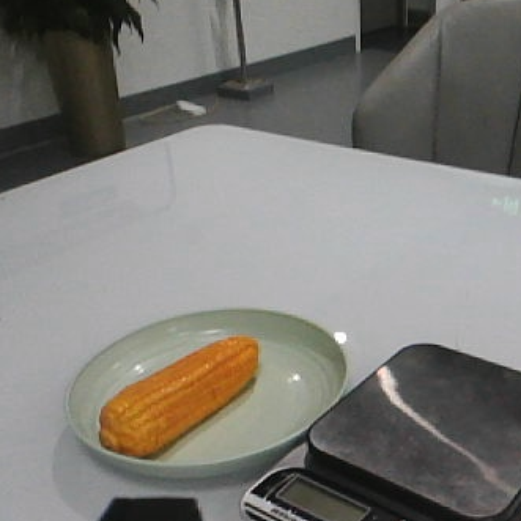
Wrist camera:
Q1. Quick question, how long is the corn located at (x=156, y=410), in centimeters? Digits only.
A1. 12.4

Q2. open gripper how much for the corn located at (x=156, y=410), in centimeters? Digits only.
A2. 4.4

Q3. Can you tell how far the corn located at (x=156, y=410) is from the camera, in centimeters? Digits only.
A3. 49.8

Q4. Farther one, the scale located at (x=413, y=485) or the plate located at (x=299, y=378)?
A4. plate

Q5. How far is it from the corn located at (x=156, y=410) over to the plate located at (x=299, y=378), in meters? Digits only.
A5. 0.121

